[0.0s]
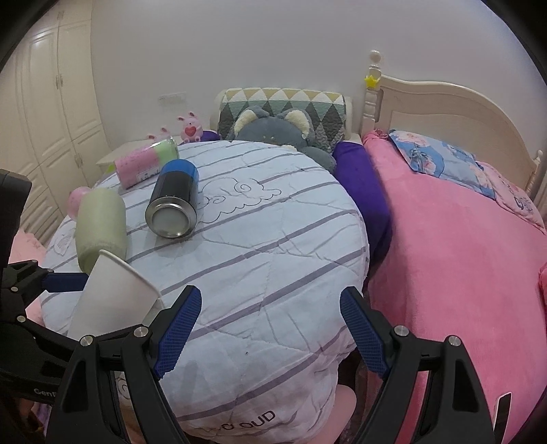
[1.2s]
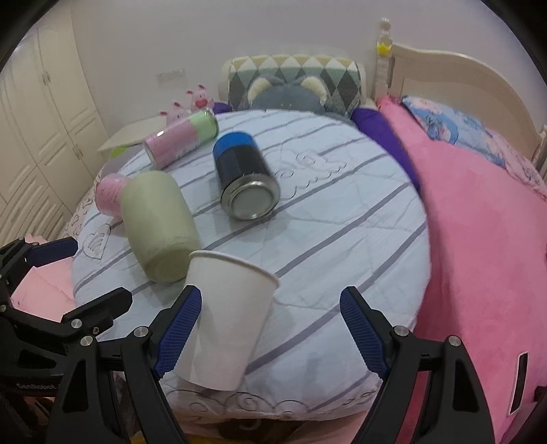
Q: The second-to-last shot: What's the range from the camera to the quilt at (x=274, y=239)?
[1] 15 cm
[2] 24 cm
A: 2
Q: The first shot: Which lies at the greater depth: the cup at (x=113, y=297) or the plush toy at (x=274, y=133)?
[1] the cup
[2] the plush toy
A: 2
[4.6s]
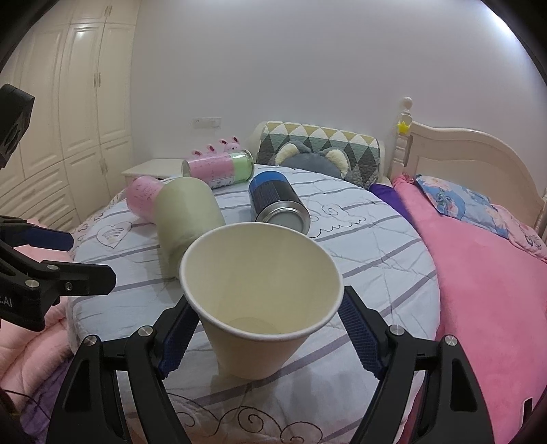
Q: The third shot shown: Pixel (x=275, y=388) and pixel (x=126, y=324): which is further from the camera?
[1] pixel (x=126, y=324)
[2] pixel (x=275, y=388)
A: 1
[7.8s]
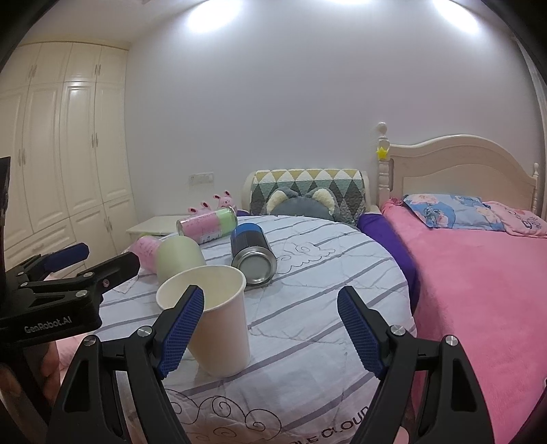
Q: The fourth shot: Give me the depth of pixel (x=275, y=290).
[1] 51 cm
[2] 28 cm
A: 2
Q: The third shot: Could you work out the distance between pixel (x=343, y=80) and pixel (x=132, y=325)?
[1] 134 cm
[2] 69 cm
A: 1
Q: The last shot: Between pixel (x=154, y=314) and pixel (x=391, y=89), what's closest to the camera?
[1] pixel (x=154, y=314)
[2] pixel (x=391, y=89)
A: 1
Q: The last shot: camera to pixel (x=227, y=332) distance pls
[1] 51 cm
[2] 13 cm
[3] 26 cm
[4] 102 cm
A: 2
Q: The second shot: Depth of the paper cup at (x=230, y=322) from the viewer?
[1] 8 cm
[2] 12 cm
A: 2
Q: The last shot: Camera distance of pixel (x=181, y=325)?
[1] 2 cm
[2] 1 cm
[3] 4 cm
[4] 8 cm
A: 4
